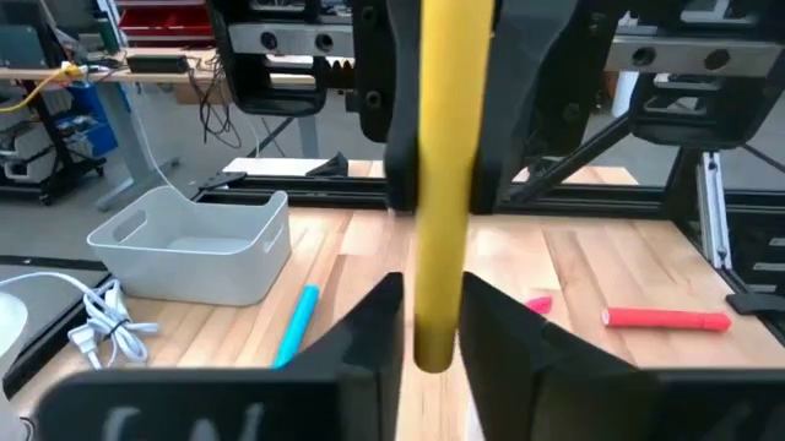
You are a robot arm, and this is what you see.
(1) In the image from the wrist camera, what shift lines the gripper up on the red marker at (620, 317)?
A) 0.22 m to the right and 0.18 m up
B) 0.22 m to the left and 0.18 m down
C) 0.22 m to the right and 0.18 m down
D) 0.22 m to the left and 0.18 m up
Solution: C
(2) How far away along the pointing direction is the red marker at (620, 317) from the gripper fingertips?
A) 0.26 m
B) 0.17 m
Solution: A
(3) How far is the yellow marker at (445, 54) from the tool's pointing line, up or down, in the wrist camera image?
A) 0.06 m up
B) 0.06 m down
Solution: A
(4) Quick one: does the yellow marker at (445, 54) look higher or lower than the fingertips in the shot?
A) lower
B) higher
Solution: B
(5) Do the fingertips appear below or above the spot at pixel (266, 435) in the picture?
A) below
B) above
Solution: B
